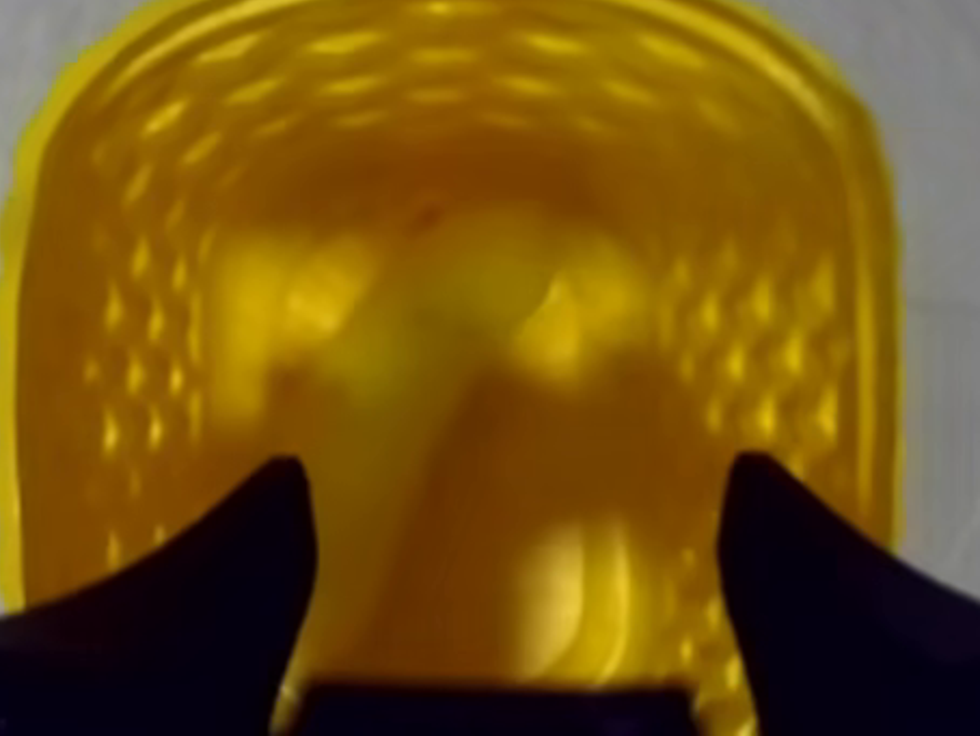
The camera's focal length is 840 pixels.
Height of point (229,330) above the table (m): 0.018
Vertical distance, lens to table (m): 0.253
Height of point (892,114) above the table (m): 0.000
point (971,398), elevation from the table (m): 0.000
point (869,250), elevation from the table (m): 0.097
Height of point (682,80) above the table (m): 0.075
